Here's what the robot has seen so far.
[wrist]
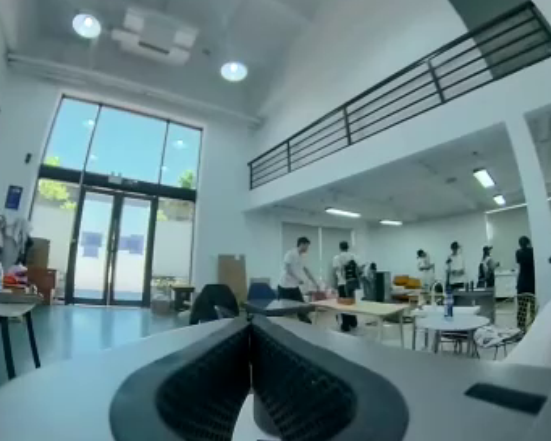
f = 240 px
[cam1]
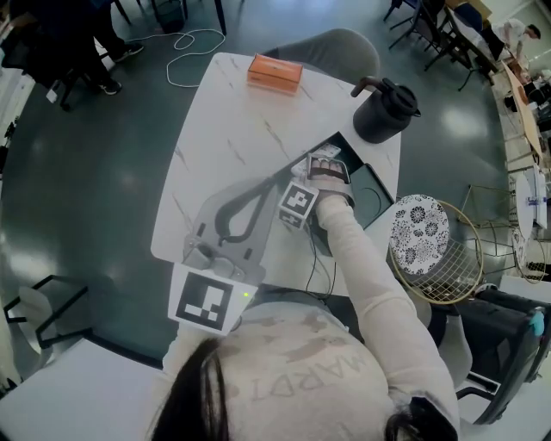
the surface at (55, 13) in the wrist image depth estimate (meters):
2.40
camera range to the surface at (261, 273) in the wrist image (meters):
5.16
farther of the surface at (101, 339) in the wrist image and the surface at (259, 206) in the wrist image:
surface at (259, 206) in the wrist image
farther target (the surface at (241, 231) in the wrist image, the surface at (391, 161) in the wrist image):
surface at (241, 231) in the wrist image
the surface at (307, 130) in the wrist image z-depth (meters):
4.24
